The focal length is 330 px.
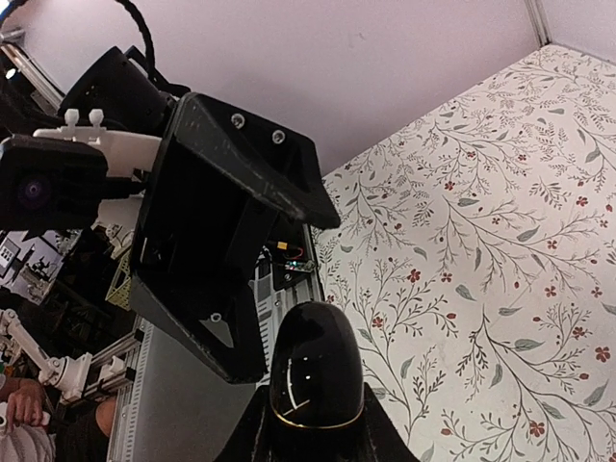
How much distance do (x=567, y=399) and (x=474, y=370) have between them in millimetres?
105

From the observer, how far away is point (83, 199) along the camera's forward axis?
0.382 ft

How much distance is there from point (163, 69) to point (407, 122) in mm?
552

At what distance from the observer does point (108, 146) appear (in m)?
0.132

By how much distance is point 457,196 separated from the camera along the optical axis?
0.451m

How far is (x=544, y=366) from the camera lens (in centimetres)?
24.4

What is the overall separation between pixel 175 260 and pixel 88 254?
4.059m

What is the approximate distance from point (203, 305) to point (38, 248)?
400.9 centimetres

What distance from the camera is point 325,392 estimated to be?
7.0 centimetres

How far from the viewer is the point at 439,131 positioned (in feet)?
1.891

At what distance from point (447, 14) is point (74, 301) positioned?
3.590m

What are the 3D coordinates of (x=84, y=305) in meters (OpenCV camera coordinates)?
(-2.287, 0.778, 2.737)

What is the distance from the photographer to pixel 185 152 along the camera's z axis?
13.6 cm

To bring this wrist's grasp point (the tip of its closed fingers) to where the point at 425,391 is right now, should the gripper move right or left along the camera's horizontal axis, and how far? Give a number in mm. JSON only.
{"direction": "right", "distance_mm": 123}

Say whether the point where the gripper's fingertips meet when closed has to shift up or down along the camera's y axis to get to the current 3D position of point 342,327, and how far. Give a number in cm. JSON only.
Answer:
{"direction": "up", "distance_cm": 2.6}

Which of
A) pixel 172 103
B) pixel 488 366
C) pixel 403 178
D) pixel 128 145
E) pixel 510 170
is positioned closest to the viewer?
pixel 128 145

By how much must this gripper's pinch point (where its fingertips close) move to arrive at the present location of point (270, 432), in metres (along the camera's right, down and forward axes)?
(-0.010, -0.004, -0.026)

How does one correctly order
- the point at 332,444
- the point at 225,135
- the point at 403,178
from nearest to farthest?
the point at 332,444 < the point at 225,135 < the point at 403,178

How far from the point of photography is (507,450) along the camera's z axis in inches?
8.45

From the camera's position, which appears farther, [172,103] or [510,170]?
[510,170]

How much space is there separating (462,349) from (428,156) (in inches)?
13.99

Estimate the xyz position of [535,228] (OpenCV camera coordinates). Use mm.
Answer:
(280, 0, 341)

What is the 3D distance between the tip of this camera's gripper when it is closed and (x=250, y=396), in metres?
0.397

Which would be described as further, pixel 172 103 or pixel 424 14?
pixel 424 14

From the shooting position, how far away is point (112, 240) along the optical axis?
3.993 feet

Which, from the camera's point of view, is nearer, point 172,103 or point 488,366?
point 172,103

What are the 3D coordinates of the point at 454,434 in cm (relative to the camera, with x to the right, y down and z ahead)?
(14.2, 20.1, 25.6)
